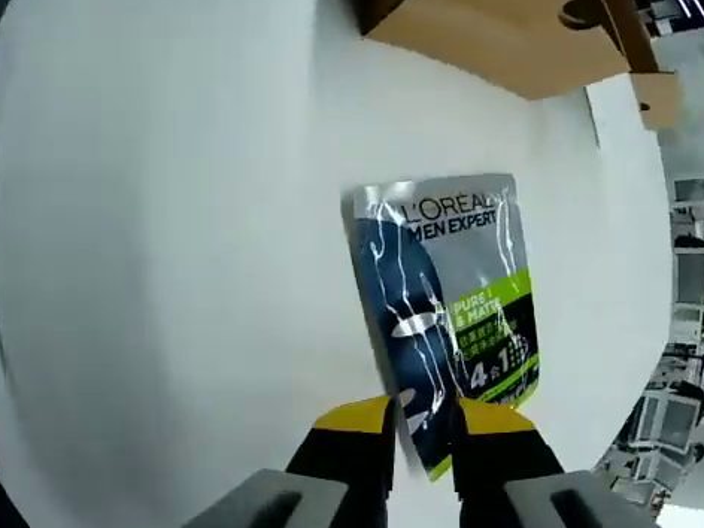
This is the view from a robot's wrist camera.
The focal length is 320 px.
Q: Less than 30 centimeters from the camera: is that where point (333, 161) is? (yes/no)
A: yes
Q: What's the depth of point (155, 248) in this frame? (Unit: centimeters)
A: ~10.8 centimeters
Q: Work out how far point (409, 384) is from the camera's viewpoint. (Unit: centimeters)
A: ~14.9 centimeters
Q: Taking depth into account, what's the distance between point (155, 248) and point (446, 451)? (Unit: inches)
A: ~7.2 inches
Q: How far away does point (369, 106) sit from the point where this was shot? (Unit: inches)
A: ~5.7 inches
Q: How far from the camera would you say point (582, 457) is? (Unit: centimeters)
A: ~26.0 centimeters
